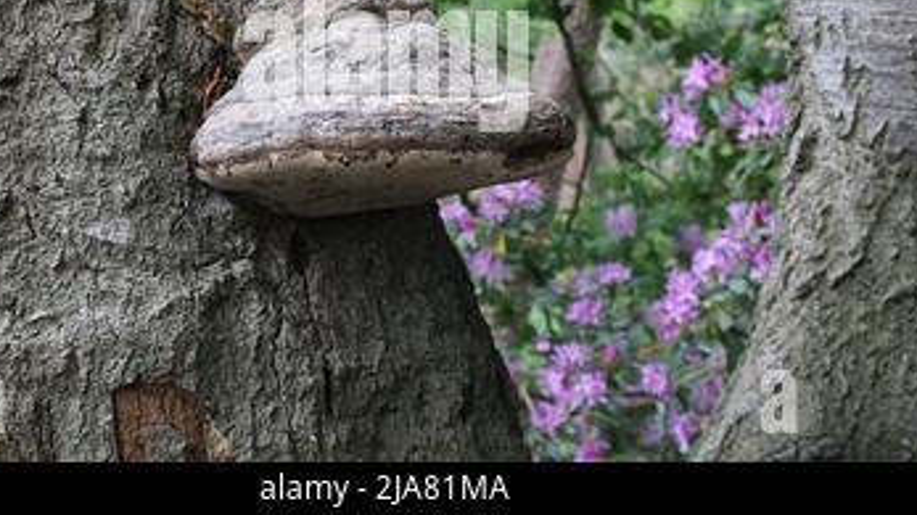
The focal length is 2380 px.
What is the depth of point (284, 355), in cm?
296.9
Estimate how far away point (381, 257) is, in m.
3.069
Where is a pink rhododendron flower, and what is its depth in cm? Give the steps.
Location: (677, 305)
Edges: (664, 339), (688, 273)
Span in the image = √((688 − 664)² + (339 − 273)²) = 70 px
True span ≈ 14.0 cm
Distance from the camera = focal length × true span / span in the image = 2380 × 14.0 / 70 = 476.0 cm
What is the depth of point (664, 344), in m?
4.868
